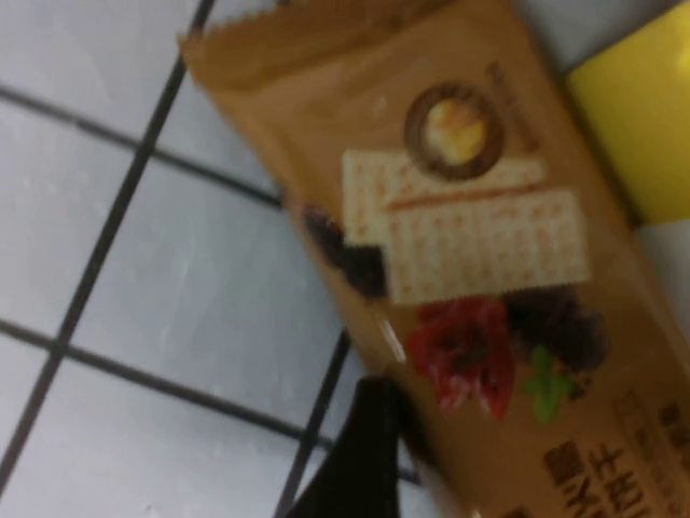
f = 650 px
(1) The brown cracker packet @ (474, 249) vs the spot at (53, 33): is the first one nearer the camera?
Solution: yep
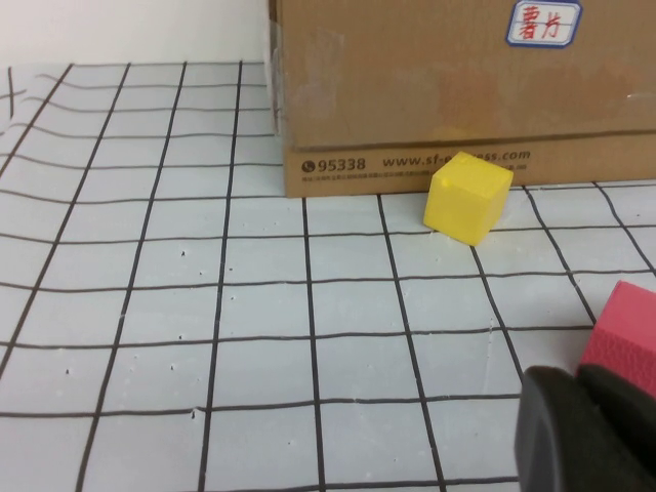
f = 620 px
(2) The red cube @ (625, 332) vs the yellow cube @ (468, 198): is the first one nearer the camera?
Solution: yep
